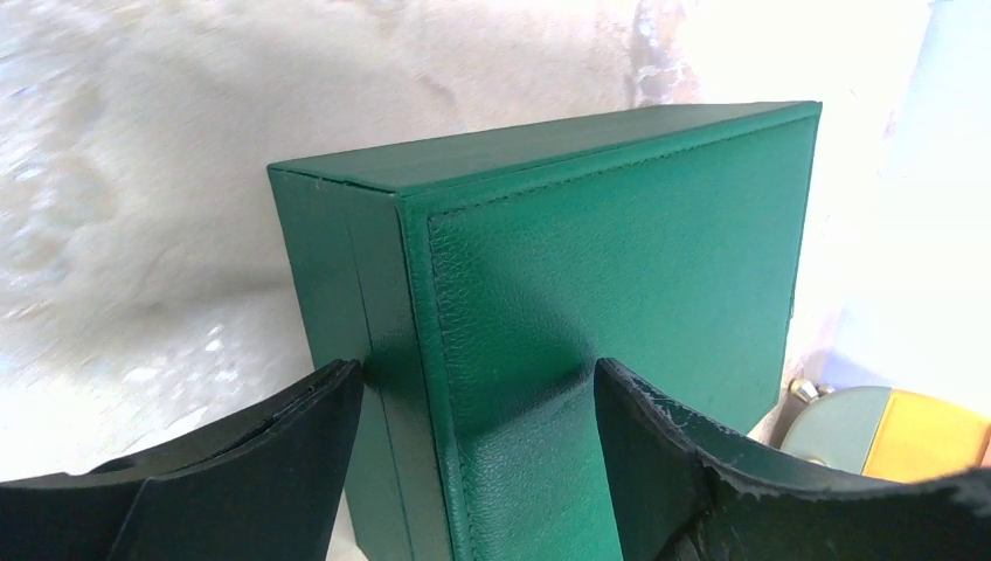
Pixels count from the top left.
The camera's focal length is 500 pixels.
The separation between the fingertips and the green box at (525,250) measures 4.2 cm.
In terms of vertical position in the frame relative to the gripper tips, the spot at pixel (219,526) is further down.
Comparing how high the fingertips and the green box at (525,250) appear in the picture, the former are lower.
